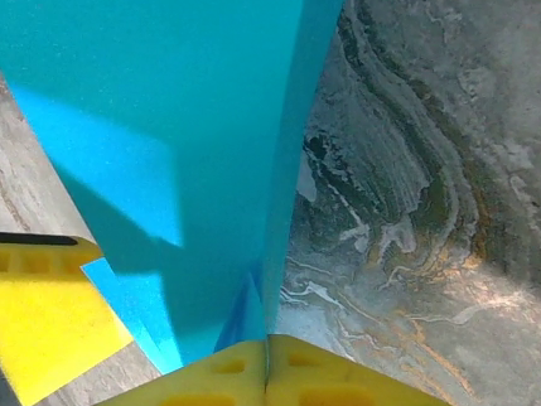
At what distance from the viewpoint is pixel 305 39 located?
9.8cm

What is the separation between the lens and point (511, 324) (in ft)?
0.34

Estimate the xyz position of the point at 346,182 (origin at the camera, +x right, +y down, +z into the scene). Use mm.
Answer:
(18, -5, 120)

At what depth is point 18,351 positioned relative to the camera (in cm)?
15.3

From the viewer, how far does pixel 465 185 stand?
3.97 inches

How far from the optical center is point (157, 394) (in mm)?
72

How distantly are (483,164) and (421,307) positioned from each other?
38mm

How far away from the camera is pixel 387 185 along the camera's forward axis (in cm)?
11.3

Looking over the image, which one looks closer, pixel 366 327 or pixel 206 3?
pixel 206 3

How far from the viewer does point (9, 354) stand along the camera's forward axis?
152 mm

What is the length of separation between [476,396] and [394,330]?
0.074 ft

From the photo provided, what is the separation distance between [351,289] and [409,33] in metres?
0.07

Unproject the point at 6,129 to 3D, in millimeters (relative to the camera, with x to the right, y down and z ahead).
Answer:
(-136, -38, 248)

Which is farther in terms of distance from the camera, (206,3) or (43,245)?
(43,245)

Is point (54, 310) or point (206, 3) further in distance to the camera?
point (54, 310)

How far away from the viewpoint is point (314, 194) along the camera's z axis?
12.8 cm

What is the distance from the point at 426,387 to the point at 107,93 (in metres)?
0.10

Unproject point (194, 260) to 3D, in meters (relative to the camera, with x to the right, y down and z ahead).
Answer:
(-0.018, 0.013, 0.118)

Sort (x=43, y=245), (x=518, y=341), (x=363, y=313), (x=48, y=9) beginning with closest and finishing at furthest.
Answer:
(x=48, y=9) < (x=518, y=341) < (x=363, y=313) < (x=43, y=245)

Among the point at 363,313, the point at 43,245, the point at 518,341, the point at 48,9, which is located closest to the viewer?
the point at 48,9

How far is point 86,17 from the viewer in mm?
85

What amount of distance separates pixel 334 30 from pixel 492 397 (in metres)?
0.09

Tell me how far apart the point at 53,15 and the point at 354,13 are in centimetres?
6.1
